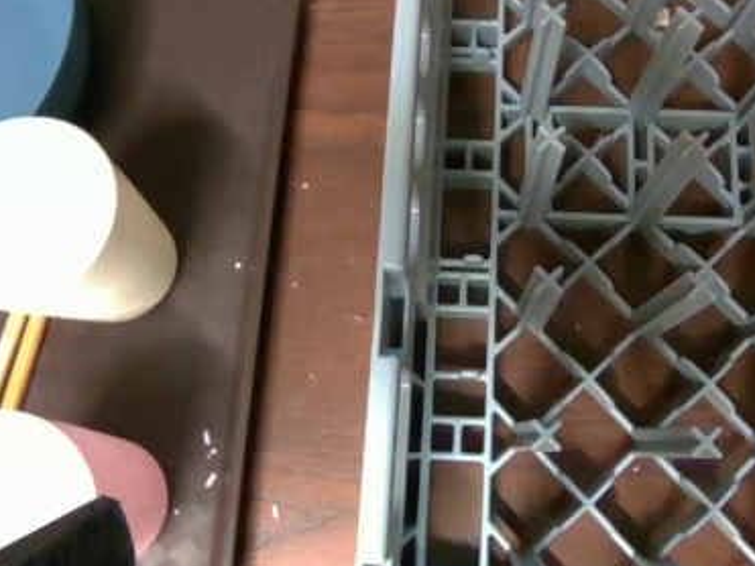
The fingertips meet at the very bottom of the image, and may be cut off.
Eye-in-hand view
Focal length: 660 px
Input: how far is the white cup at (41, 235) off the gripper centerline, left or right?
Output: I'd say 15.1 centimetres to the left.
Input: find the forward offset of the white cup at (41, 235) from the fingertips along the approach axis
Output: About 16.0 centimetres.
